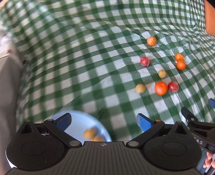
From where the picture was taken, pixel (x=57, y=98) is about 267mm away.
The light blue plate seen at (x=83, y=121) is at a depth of 213mm.
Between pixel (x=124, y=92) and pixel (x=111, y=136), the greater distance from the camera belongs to pixel (x=124, y=92).
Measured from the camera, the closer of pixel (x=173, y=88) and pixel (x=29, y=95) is pixel (x=173, y=88).
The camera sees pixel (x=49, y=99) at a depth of 266mm.
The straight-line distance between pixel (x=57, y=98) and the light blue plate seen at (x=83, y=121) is 114mm.
